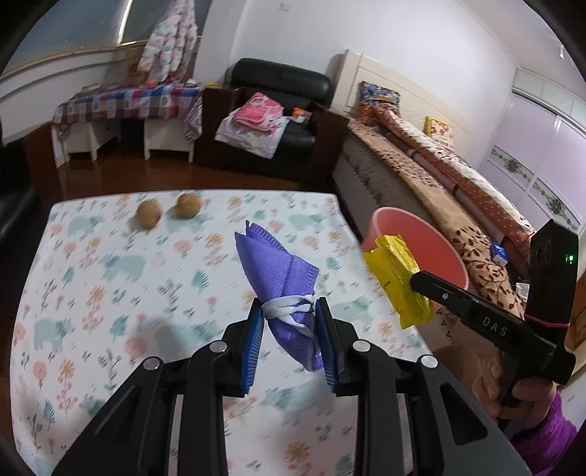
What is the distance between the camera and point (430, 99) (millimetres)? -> 1547 mm
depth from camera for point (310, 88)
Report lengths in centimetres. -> 146.7 cm
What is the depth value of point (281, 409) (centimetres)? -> 16.0 cm
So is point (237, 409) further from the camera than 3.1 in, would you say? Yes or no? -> Yes
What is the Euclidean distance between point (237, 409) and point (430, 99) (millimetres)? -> 2559 mm
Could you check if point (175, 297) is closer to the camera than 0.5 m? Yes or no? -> Yes
